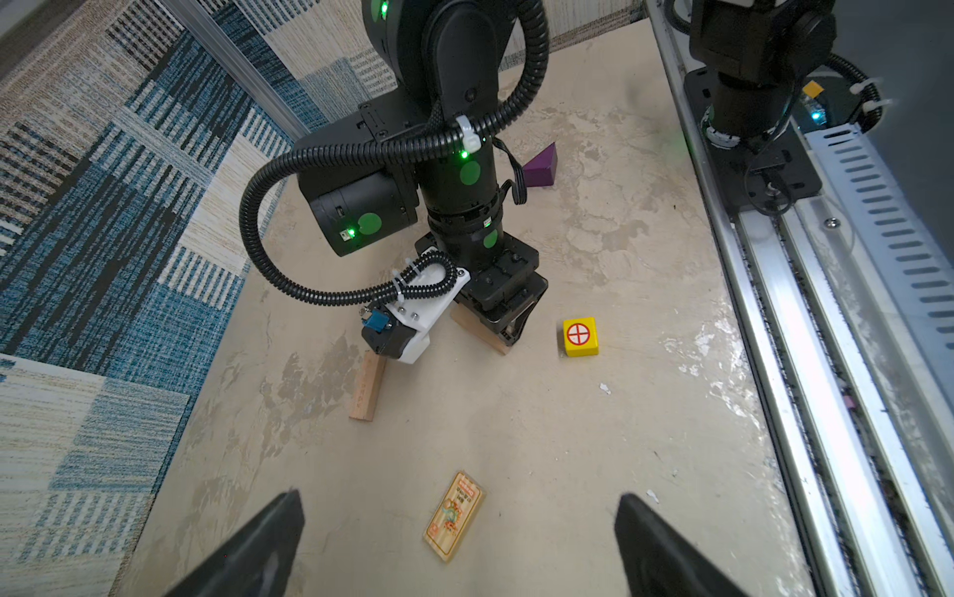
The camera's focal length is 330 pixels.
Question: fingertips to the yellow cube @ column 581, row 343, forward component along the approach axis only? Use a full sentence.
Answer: Along the gripper's pointing direction, the yellow cube @ column 581, row 343 lies ahead of the fingertips by 193 mm.

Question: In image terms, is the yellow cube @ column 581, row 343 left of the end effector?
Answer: no

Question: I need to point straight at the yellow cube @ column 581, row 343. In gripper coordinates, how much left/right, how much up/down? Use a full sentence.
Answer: In the end effector's frame, pointing the fingers straight at the yellow cube @ column 581, row 343 calls for a shift of 117 mm right and 94 mm down.

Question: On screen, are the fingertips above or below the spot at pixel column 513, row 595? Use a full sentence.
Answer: In the 2D image, the fingertips are above the spot at pixel column 513, row 595.

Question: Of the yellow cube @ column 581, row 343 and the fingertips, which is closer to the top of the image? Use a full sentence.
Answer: The yellow cube @ column 581, row 343 is nearer the top of the image than the fingertips.

